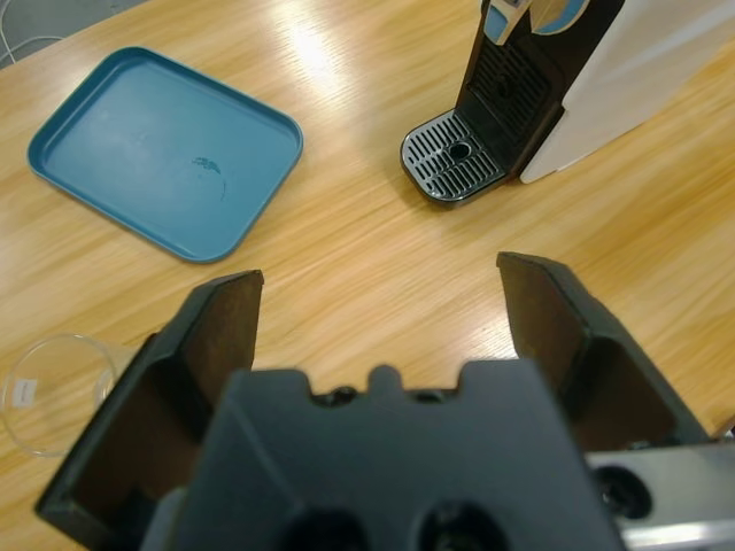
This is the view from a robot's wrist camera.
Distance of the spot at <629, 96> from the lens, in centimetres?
Approx. 26.1 cm
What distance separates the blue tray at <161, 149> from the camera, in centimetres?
Approx. 33.2 cm
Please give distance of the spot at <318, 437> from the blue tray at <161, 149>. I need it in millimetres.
Approx. 385 mm
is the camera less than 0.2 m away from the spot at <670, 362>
No
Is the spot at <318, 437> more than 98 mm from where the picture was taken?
No
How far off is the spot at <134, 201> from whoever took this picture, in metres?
Approx. 0.318 m
